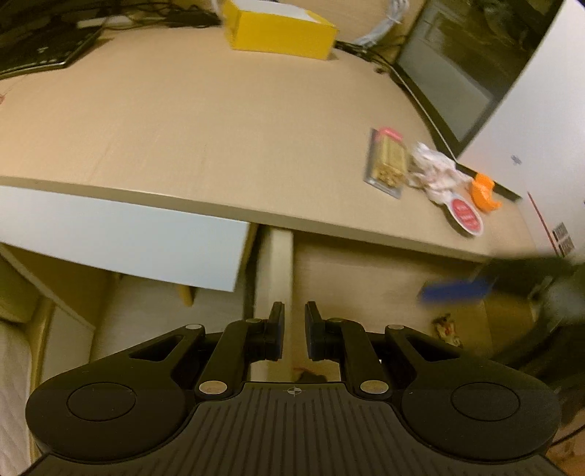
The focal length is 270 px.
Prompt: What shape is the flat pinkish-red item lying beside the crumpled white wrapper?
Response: It is round, roughly like a disc.

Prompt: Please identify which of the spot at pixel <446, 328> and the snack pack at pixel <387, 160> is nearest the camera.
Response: the snack pack

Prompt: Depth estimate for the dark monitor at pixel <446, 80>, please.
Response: roughly 14.1 inches

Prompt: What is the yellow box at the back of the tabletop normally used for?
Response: It is normally used for holding or storing things.

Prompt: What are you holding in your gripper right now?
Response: Nothing, the gripper looks empty.

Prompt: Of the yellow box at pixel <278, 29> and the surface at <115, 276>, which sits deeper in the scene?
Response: the surface at <115, 276>

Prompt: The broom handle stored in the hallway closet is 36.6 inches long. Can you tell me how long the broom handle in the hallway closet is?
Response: The broom handle is 36.6 inches long.

